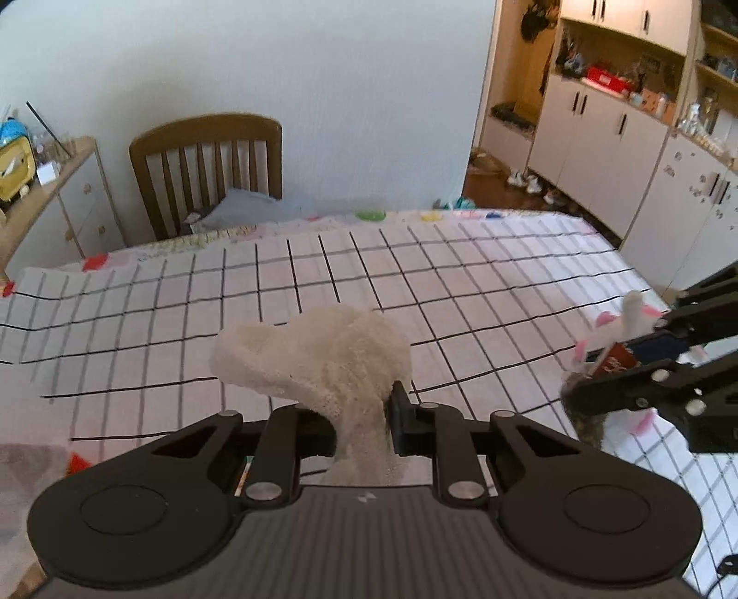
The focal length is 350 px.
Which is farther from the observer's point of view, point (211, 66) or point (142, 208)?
point (142, 208)

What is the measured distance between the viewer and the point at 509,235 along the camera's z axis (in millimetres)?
447

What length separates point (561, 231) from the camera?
0.48m

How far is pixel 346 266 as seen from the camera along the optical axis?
0.37 metres

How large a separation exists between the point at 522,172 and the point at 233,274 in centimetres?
263.4

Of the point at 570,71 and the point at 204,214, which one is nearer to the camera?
the point at 204,214

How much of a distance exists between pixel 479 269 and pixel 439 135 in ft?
3.02

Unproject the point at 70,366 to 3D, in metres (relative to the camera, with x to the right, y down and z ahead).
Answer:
(-0.294, 0.059, 0.247)

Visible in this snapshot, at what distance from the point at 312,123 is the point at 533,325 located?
0.91m

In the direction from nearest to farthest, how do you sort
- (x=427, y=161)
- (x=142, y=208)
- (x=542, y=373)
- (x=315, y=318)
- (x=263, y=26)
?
(x=315, y=318) < (x=542, y=373) < (x=263, y=26) < (x=142, y=208) < (x=427, y=161)

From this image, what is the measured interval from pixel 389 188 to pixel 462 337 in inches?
39.17

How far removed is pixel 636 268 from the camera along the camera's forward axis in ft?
5.26

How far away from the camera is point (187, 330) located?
29.5cm

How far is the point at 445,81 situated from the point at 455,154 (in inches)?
11.62

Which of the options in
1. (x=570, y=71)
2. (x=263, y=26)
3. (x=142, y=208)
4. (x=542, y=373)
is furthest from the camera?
(x=570, y=71)

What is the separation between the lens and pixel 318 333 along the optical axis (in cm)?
12.7

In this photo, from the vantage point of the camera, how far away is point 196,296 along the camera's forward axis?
32.7 cm

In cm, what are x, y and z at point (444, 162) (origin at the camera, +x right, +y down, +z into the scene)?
(29.8, -54.2, 119.1)

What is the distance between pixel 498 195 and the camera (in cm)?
222.3

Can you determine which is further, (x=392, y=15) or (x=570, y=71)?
(x=570, y=71)

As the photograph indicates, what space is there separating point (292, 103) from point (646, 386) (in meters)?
1.05

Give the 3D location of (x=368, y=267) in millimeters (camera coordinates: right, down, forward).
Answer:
(4, -44, 375)

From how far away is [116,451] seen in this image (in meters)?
0.20
